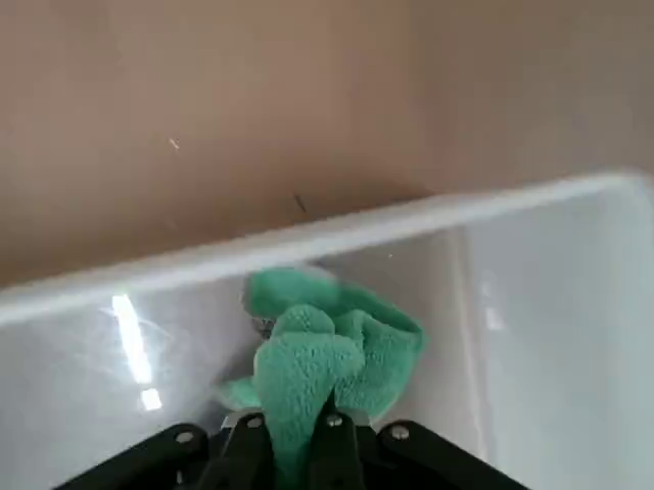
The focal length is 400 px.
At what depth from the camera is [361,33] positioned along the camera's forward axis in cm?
18.1

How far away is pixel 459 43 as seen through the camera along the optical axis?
0.612 feet

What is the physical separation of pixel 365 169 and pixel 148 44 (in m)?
0.11

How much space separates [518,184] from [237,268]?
15.0cm

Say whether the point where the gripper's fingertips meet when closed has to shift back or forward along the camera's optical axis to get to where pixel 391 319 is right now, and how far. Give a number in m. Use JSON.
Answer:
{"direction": "forward", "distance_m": 0.025}

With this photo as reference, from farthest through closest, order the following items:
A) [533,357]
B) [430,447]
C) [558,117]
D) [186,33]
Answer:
[533,357]
[558,117]
[186,33]
[430,447]

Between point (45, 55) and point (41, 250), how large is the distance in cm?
8.6

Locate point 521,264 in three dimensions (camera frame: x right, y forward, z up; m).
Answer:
(0.104, 0.213, -0.010)

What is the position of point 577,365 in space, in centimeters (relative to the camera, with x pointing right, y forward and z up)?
(14.7, 23.2, -7.1)

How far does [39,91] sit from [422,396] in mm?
239

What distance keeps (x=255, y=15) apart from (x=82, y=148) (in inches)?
3.85

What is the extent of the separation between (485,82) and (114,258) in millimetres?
198

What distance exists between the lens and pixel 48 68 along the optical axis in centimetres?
16.9

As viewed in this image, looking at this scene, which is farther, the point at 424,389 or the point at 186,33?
the point at 424,389

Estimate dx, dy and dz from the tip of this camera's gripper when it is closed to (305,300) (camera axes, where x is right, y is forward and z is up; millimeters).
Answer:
(-2, 19, 31)

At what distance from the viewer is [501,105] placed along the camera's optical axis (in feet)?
0.64

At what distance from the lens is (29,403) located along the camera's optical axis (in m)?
0.19

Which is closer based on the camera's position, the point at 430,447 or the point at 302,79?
the point at 430,447

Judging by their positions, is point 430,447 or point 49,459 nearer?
point 430,447

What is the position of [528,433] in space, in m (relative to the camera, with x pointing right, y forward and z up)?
(0.121, 0.237, -0.113)

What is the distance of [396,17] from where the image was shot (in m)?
0.18

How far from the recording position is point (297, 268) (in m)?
0.19

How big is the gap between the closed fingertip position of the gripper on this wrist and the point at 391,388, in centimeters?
3.4

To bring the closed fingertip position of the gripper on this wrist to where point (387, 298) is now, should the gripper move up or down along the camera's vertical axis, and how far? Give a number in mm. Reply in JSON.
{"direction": "up", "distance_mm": 27}

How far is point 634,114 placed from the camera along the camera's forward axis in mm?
204

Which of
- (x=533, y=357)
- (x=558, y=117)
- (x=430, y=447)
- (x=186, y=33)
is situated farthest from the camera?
(x=533, y=357)

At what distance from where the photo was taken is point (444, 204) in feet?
0.65
